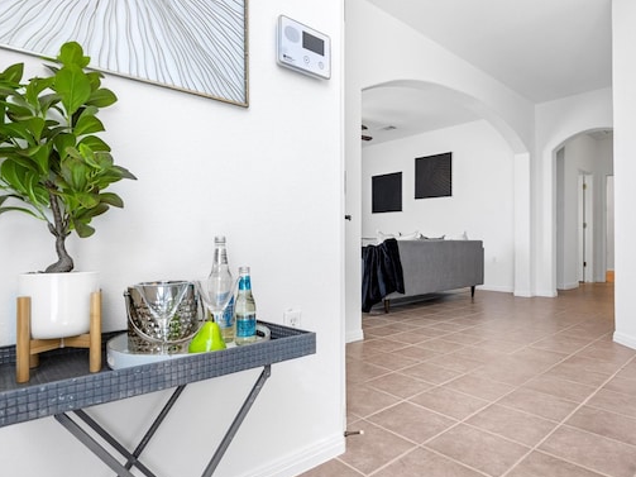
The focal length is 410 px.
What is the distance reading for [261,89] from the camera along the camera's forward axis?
57.8 inches

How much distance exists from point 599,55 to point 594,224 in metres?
4.59

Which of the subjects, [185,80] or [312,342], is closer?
[312,342]

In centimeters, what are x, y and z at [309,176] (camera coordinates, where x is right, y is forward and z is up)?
(-3, 161, 25)

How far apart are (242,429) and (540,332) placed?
3320 mm

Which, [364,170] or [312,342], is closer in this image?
[312,342]

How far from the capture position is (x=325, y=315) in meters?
1.67

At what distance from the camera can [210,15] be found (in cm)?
131

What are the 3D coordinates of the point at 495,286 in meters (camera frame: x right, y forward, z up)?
(3.03, 6.84, -0.82)

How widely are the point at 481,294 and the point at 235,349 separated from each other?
6288 millimetres

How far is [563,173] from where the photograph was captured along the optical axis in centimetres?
695

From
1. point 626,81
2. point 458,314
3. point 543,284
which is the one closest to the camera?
point 626,81

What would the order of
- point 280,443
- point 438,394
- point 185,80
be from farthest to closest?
point 438,394, point 280,443, point 185,80

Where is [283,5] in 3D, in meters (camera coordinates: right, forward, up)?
(-0.13, 1.51, 0.87)

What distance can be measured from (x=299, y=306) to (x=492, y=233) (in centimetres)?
614

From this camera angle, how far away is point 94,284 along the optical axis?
933mm

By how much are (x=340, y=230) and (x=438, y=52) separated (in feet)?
11.5

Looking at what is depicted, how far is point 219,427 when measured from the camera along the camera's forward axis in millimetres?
1333

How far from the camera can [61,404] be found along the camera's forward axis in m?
0.72

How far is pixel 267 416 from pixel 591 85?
613 centimetres

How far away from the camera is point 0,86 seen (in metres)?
0.82

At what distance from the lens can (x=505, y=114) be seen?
17.8 feet

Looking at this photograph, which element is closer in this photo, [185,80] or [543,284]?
[185,80]
